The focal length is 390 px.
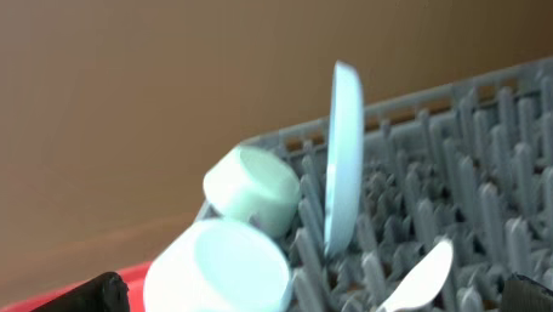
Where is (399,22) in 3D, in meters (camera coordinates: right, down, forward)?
(0.177, -0.191, 0.545)

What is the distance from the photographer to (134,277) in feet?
1.741

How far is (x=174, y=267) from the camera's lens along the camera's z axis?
29.4 centimetres

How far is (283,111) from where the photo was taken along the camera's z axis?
60.4 cm

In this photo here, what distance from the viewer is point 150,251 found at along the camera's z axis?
596 millimetres

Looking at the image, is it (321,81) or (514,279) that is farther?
(321,81)

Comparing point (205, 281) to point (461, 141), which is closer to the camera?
point (205, 281)

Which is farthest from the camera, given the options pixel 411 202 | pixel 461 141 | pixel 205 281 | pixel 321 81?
pixel 321 81

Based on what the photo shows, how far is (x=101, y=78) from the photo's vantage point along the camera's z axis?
60.2 cm

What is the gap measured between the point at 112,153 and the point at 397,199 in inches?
17.59

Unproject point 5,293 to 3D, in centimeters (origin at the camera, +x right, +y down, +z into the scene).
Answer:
(-40.3, 20.5, 62.9)

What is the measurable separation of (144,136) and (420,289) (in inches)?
19.69

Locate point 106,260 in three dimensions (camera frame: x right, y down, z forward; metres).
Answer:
(-0.253, 0.156, 0.616)

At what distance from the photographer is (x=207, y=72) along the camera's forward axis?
0.588 m

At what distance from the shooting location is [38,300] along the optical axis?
1.829ft

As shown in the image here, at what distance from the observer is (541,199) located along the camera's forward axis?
0.375m

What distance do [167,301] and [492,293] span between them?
0.251 meters

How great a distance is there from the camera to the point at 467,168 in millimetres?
357

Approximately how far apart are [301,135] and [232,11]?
20.0 cm

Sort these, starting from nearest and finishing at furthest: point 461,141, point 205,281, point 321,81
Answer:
point 205,281 < point 461,141 < point 321,81

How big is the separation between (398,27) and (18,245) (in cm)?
72.6

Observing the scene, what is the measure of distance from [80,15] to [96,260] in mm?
359
